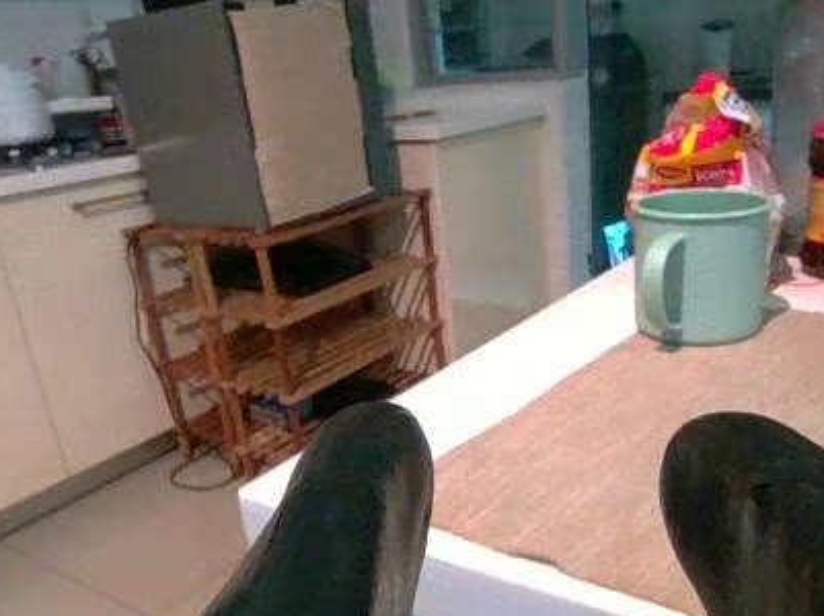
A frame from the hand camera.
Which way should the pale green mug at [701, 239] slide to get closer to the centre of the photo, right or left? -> left
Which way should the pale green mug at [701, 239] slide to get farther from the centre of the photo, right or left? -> right
